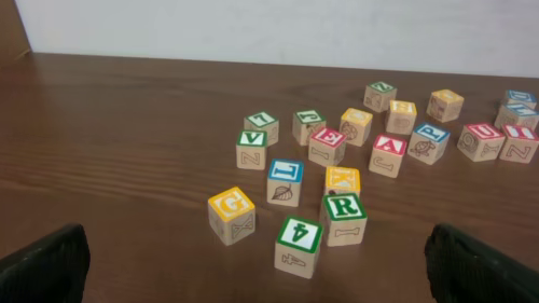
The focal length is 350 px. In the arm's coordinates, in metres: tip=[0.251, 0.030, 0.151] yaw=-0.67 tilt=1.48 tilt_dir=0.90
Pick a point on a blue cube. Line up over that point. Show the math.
Blue cube: pixel (431, 136)
Spot straight below the gripper: below the picture
Gap right in the picture ≈ 0.190 m
Gap up in the picture ≈ 0.248 m
Picture right, in the arm's axes = (cos(yaw), sin(yaw)) = (cos(-0.67), sin(-0.67)) = (0.784, -0.621)
Picture up, in the arm's axes = (-sin(yaw), cos(yaw)) = (0.621, 0.784)
Move = gap right · picture right + gap up · picture up = 0.190 · (0.784, -0.621) + 0.248 · (0.621, 0.784) = (0.303, 0.076) m
Goal = tip + move = (0.251, 0.030) + (0.303, 0.076) = (0.554, 0.106) m
Length of the move = √(0.303² + 0.076²) = 0.312 m
Lined up to begin with (within 0.02 m)? 0.312 ≥ 0.02, so no
